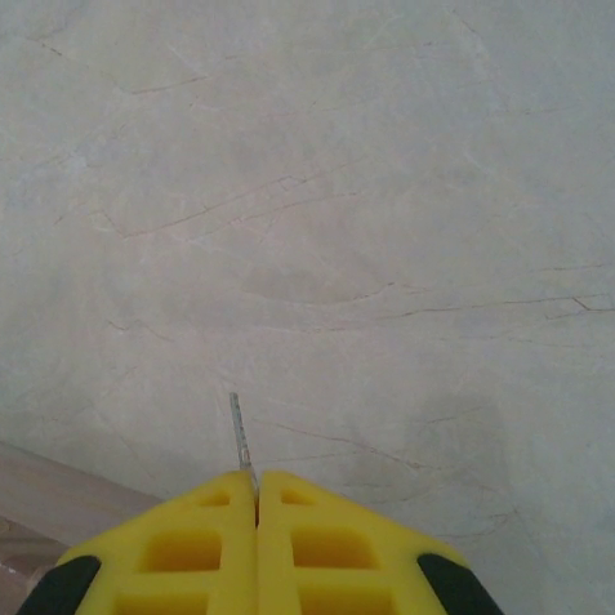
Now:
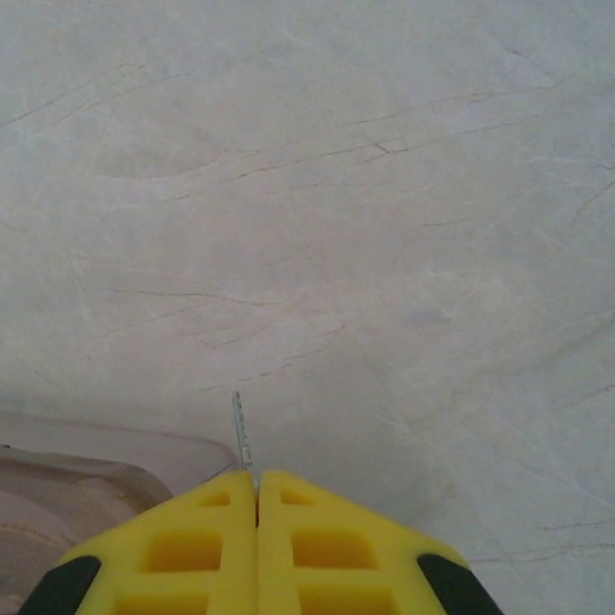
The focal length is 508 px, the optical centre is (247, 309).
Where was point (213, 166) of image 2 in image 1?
[374, 299]
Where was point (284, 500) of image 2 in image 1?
on the gripper
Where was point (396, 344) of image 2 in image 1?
[585, 548]
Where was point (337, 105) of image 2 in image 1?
[526, 245]
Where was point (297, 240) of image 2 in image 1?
[466, 398]
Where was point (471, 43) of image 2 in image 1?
out of view
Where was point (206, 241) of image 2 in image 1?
[360, 382]
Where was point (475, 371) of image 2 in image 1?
out of view
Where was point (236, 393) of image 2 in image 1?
hidden
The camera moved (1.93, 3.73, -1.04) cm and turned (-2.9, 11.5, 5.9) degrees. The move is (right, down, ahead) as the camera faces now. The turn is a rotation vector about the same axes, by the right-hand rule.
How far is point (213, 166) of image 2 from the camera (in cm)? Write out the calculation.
Match in image 1: (374, 299)
Lens distortion: small
With the camera's turn undone = (374, 299) rotated by (2.9, -11.5, -5.9) degrees = (267, 266)
Shift in y = 266 - 166 = 100 px
Pixels from centre = 266 - 309 = -43 px
Depth = (focal length * move down - pixels from centre * move ahead) / shift = (508 * 3.73 - (-43) * (-1.04)) / 100 = (1894.84 - 44.72) / 100 = 1850.12 / 100 = 18.5 cm
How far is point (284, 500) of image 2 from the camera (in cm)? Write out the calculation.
Match in image 1: it moves with the camera, so can't triangulate
Depth ≈ 8.2 cm
